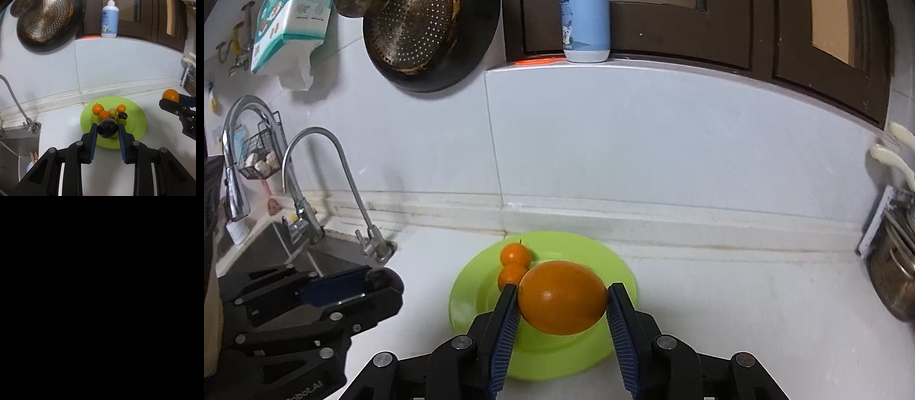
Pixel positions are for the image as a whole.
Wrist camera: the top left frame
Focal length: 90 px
How wide is the dark round fruit at 107,130 from the gripper's point of view? (in centimeters)
2.5 cm
What's the range from the camera to the dark round fruit at 107,130?
a. 21.9 cm
b. 43.2 cm
c. 11.1 cm
c. 11.1 cm
how far is the green plate at 137,114 from the dark round fruit at 107,130 in real life
a. 4.6 cm
b. 7.9 cm
c. 13.4 cm
d. 23.0 cm
d. 23.0 cm
For this image, determine the depth of the green plate at 137,114.
a. 10.5 cm
b. 18.2 cm
c. 31.5 cm
d. 54.5 cm
c. 31.5 cm
